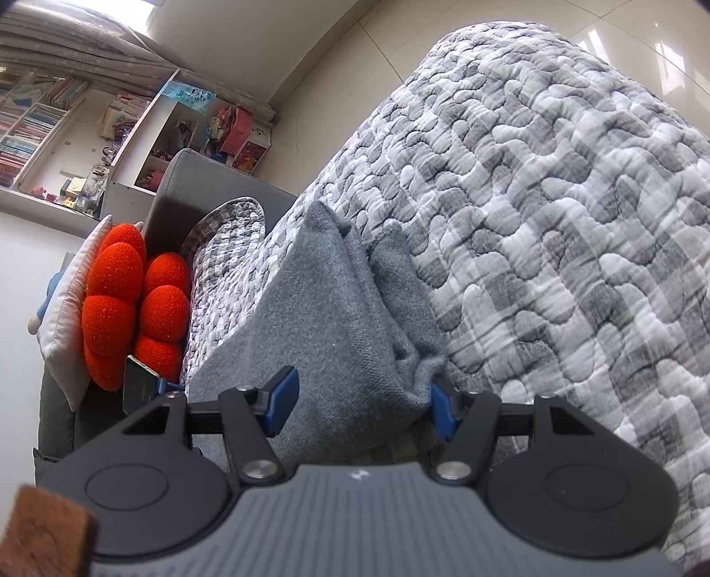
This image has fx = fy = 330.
**please estimate depth for the surface at [334, 192]
I need it in cm. Answer in a sentence.**
Relative to the camera, the surface at [334, 192] sits at a depth of 28.1 centimetres.

**quick q: the surface at [278, 240] under 80 centimetres from the cam? Answer yes or no.**
Yes.

**Is the surface at [188, 133] more in the foreground than the surface at [506, 135]? Answer yes or no.**
No.

**At what distance from the camera does the surface at [505, 215] appear? I need it in cm. Answer in a sentence.**
The distance between the lens and the surface at [505, 215] is 15.1 centimetres.

**please estimate depth for the surface at [546, 158]
I need it in cm. Answer in a sentence.**
In this image, the depth of the surface at [546, 158] is roughly 13.7 centimetres.

**What's the straight distance from the surface at [505, 215] over to the surface at [334, 192]? I need it in cm. Answer in a sentence.**
As the crow flies, the surface at [505, 215] to the surface at [334, 192] is 16.8 centimetres.

